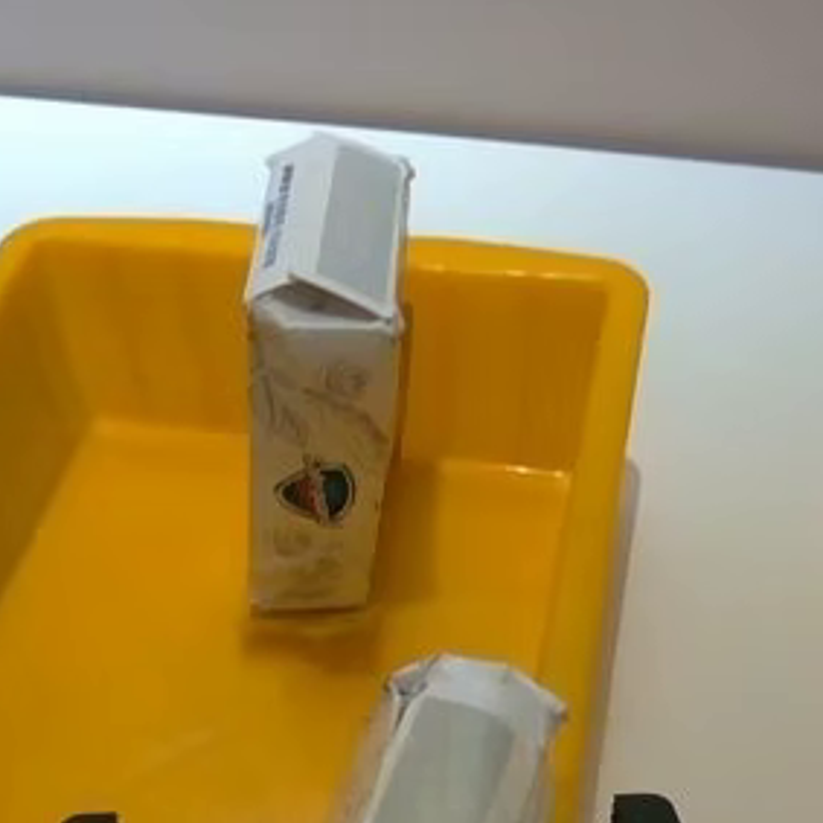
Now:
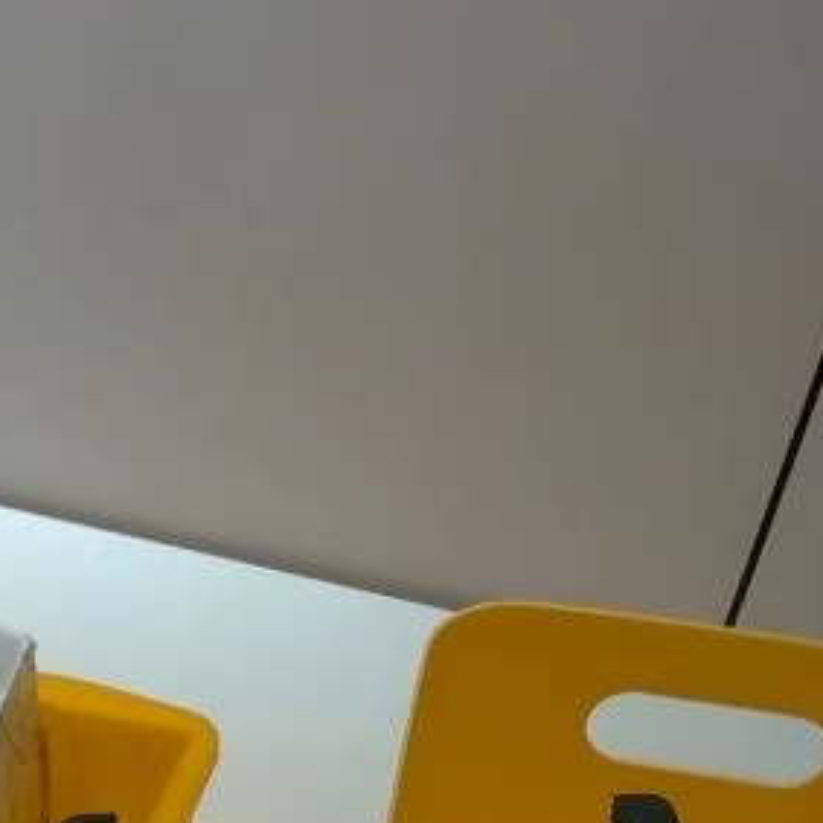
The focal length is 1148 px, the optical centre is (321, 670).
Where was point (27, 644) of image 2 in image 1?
[405, 170]
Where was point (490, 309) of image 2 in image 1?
out of view
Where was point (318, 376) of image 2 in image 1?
out of view
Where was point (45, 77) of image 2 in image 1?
out of view
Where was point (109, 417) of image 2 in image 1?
out of view
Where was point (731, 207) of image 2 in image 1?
out of view
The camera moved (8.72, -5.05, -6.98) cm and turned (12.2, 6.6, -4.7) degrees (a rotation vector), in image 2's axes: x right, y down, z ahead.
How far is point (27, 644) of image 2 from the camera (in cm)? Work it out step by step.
Same point in image 1: (405, 170)
Lens distortion: small
With the camera's turn undone = (405, 170) rotated by (-12.2, -6.6, 4.7) degrees = (299, 444)
Disparity in x = 299 - 27 = 272 px
Pixels from centre = 299 - 321 = -22 px
Depth = (focal length * move right - pixels from centre * move ahead) / disparity = (1148 * 8.72 - (-22) * (-6.98)) / 272 = (10010.56 - 153.56) / 272 = 9857 / 272 = 36.2 cm
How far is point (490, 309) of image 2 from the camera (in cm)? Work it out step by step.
Same point in image 1: out of view, so can't triangulate
Estimated depth ~ 47.1 cm
